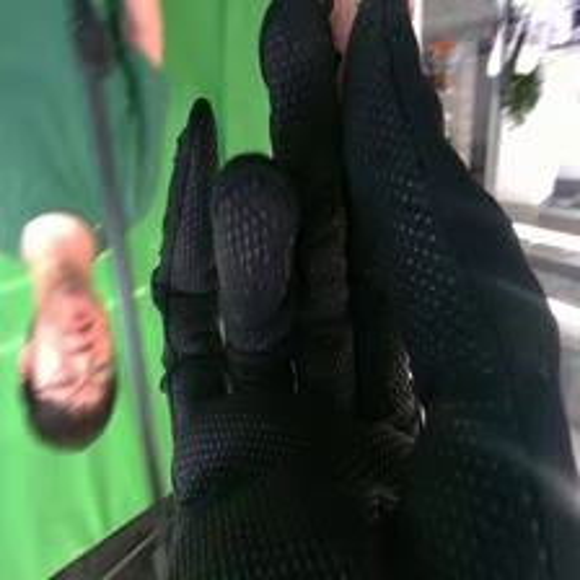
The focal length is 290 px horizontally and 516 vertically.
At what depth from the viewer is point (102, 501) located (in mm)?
1213

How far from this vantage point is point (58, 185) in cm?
62.0

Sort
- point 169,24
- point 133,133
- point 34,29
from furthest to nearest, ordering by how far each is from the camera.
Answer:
point 169,24
point 133,133
point 34,29

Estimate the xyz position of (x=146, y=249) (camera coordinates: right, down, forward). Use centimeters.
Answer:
(-55.5, -8.1, 110.2)

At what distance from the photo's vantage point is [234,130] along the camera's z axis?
1.259 meters

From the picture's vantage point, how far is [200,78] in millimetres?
1158

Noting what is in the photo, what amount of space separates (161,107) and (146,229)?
34.7cm

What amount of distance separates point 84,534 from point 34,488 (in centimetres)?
21.1

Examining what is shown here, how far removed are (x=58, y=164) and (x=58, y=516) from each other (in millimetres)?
923

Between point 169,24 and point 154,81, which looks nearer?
point 154,81

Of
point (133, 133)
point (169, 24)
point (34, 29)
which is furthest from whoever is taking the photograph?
point (169, 24)

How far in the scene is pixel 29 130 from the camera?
1.894ft

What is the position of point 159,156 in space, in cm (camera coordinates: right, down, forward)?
(-39.2, -21.6, 85.2)

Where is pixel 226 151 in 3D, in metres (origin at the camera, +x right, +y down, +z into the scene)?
(-0.285, -0.329, 1.250)

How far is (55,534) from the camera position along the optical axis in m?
1.128

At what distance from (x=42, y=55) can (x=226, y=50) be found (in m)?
0.719

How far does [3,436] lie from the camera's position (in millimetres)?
1012

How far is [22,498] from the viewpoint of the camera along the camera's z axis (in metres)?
1.057

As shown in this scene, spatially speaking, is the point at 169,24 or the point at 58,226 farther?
the point at 169,24

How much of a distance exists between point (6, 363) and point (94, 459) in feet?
1.162

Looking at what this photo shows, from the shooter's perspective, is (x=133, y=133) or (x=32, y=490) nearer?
(x=133, y=133)

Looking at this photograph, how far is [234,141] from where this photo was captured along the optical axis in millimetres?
1264

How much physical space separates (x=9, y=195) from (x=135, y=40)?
35.0 centimetres
